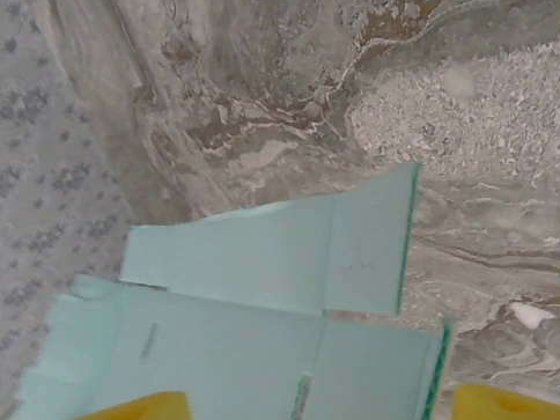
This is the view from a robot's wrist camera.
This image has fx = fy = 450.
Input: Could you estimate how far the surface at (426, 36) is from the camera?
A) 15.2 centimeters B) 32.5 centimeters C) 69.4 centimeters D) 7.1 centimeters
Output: A) 15.2 centimeters
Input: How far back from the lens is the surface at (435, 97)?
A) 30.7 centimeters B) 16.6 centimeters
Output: B) 16.6 centimeters
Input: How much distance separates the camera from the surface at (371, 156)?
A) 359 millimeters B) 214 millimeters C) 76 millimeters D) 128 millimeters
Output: B) 214 millimeters
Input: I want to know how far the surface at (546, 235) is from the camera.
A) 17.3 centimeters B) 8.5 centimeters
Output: A) 17.3 centimeters
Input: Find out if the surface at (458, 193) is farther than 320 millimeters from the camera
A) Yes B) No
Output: B) No
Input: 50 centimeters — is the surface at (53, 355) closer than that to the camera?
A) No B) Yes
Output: B) Yes
